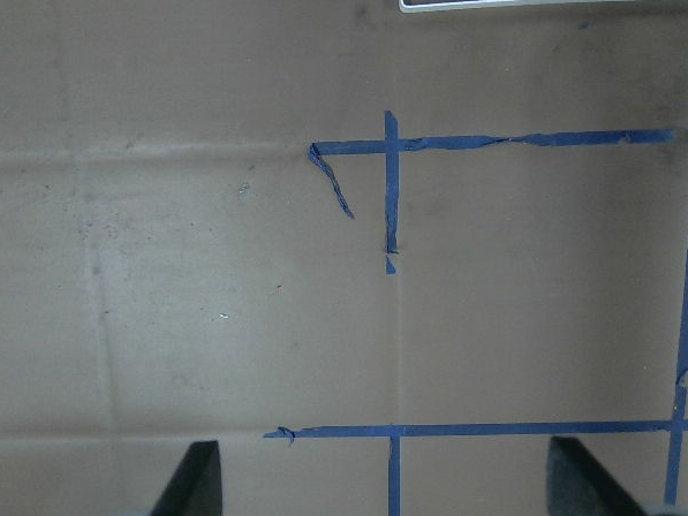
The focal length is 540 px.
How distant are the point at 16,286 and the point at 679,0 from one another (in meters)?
0.57

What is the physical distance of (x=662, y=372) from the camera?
0.45 m

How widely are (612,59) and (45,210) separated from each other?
459 mm

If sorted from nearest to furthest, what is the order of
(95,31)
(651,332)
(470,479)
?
(95,31) < (651,332) < (470,479)

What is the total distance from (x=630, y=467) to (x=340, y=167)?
359mm

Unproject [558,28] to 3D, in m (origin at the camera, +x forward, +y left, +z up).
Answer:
(0.399, -0.160, 0.171)

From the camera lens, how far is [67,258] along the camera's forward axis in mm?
442

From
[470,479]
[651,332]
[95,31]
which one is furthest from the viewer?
[470,479]

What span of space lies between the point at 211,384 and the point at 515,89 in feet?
1.13

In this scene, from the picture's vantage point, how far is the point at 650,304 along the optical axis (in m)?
0.44

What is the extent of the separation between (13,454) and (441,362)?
39.1 centimetres

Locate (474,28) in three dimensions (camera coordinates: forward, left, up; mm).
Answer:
(401, -97, 172)

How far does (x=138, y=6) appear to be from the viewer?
0.40m

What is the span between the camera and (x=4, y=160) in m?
0.43

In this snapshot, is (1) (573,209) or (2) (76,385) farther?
(2) (76,385)

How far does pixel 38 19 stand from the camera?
40.7 centimetres

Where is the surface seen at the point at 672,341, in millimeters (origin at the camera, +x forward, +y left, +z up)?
(443, -271, -69)

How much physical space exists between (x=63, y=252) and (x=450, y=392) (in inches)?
13.48

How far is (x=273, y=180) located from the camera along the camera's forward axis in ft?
1.40

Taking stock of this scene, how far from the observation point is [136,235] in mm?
437

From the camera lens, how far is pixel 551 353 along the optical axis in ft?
1.47

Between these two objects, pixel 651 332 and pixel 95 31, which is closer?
pixel 95 31

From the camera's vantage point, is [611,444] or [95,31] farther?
[611,444]
